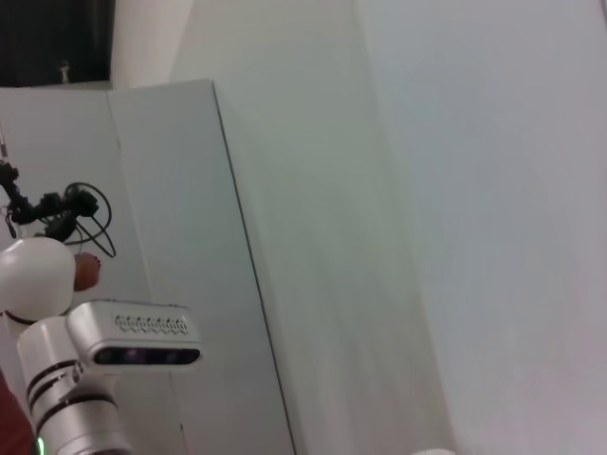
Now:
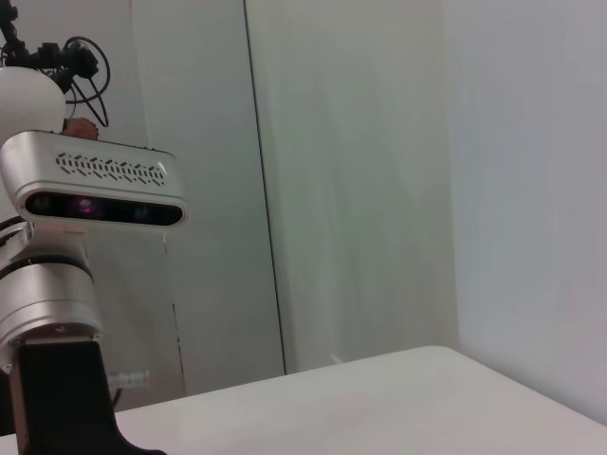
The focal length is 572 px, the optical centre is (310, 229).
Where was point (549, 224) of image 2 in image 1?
[512, 319]
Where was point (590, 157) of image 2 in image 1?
[533, 260]
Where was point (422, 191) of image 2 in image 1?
[403, 292]
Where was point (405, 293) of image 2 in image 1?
[403, 390]
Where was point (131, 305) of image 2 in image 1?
[140, 430]
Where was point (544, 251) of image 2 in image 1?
[513, 344]
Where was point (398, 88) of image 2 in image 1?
[368, 201]
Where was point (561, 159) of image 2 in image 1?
[511, 262]
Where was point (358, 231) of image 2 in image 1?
[351, 333]
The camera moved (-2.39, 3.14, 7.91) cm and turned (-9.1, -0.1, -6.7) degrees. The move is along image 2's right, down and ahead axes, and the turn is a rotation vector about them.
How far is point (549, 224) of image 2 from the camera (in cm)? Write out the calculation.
Same point in image 1: (512, 319)
Lens distortion: small
With the camera's turn undone = (512, 319) rotated by (9.1, 0.1, 6.7) degrees = (504, 250)
Parallax in x = 504 - 549 = -45 px
Pixels from centre = 504 - 310 = 194 px
Depth = (focal length · move right - pixels from centre · move ahead) / parallax = (572 · (-2.39) - 194 · 7.91) / (-45) = (-1367.08 - 1534.54) / (-45) = -2901.62 / (-45) = 64.5 cm
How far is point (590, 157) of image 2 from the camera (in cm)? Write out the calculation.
Same point in image 1: (533, 260)
Lens distortion: small
With the camera's turn undone = (533, 260) rotated by (9.1, 0.1, 6.7) degrees = (534, 195)
Parallax in x = 534 - 590 = -56 px
Pixels from centre = 534 - 310 = 224 px
Depth = (focal length · move right - pixels from centre · move ahead) / parallax = (572 · (-2.39) - 224 · 7.91) / (-56) = (-1367.08 - 1771.84) / (-56) = -3138.92 / (-56) = 56.1 cm
